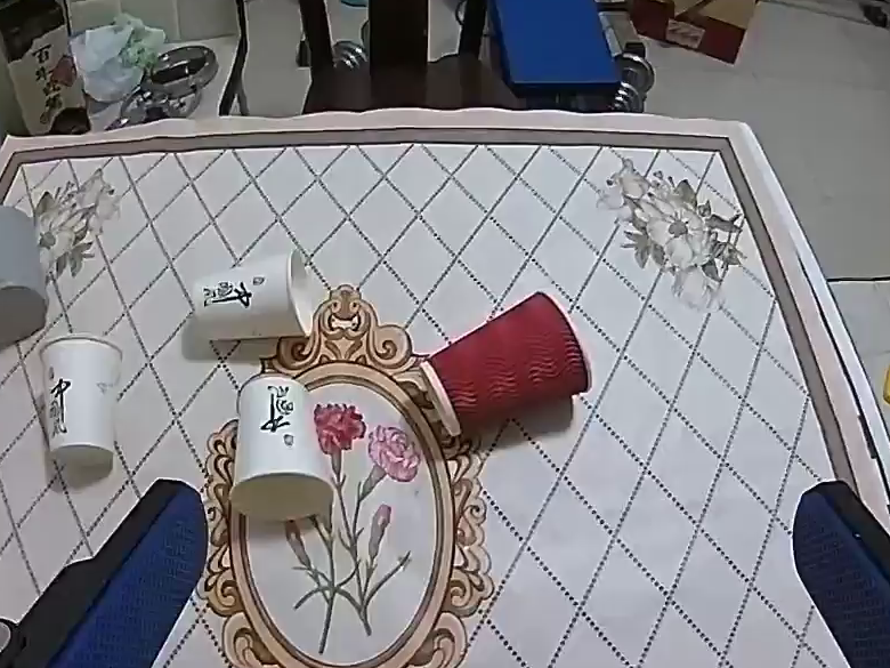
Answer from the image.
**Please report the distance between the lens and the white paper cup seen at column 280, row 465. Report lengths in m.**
I'd estimate 0.442 metres.

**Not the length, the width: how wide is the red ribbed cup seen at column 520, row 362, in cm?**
6.9 centimetres

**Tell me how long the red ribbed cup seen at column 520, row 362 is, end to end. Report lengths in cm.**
Roughly 10.6 centimetres.

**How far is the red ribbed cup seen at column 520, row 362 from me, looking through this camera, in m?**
It's roughly 0.508 metres from the lens.

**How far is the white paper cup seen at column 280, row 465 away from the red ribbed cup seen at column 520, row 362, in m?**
It's about 0.186 metres.

